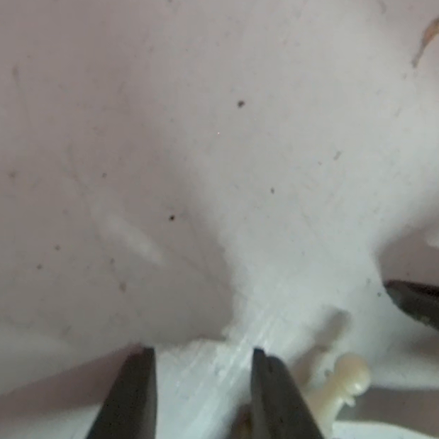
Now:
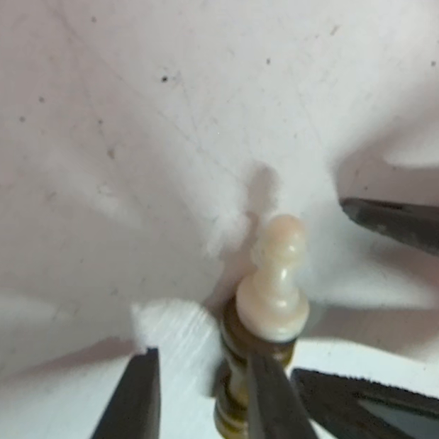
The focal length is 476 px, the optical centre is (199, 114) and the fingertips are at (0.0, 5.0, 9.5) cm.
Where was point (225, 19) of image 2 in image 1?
[229, 159]
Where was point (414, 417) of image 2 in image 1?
out of view
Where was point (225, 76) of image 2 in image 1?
[230, 209]
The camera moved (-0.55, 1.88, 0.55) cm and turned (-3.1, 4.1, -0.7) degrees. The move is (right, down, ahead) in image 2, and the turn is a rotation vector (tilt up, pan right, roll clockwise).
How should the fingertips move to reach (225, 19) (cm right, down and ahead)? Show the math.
Match in image 1: (229, 159)
Lens distortion: small
Without the rotation = (229, 159) rotated by (3.1, -4.1, 0.7) degrees = (194, 133)
Parallax in y = 133 − 19 = 114 px
Pixels from centre = 133 − 114 = 19 px
Depth = (focal length × move down − pixels from centre × move ahead) ÷ parallax = (476 × 1.88 − 19 × 0.55) ÷ 114 = (894.88 − 10.45) ÷ 114 = 884.43 ÷ 114 = 7.8 cm
Right of the camera = (x − centre x) × depth ÷ focal length = (225 − 199) × 7.8 ÷ 476 = 0.4 cm
Down from the camera = (y − centre y) × depth ÷ focal length = (19 − 114) × 7.8 ÷ 476 = -1.6 cm
Offset = (right, down, depth) − fingertips = (0.4, -1.6, 7.8) − (0.0, 5.0, 9.5) = (0.4, -6.6, -1.7) cm
Between the fingers? no
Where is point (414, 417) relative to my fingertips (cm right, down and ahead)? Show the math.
Match in image 1: out of view, so can't triangulate
Depth ≈ 12.6 cm
Right of the camera ≈ 5.7 cm
Down from the camera ≈ 7.5 cm
Offset = (right, down, depth) − fingertips = (5.7, 7.5, 12.6) − (0.0, 5.0, 9.5) = (5.7, 2.5, 3.1) cm
Between the fingers? no
